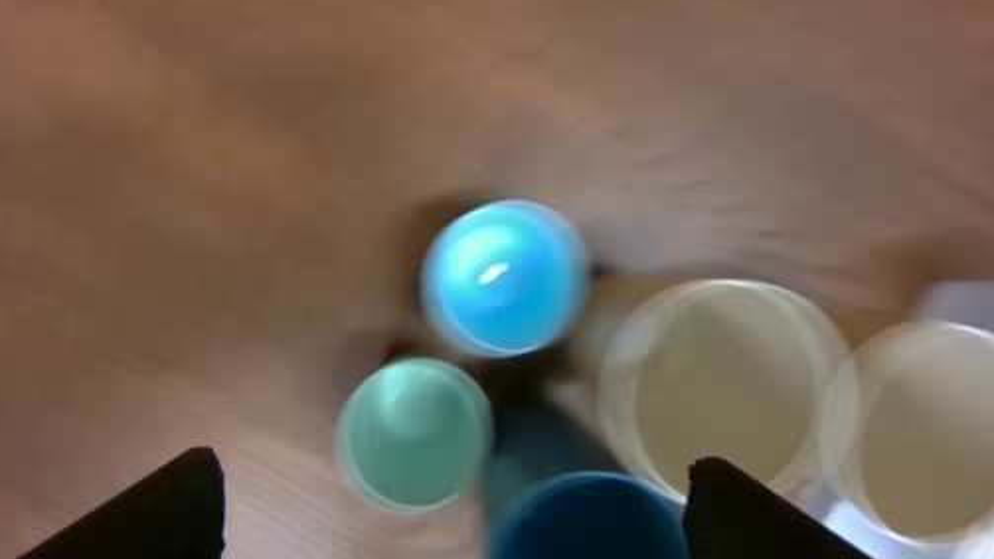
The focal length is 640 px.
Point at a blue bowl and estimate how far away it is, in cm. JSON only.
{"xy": [504, 267], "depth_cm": 35.0}
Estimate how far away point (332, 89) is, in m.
0.399
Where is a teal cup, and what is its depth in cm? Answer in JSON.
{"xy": [415, 425], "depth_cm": 34.7}
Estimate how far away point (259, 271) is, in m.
0.403
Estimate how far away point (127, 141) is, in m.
0.394
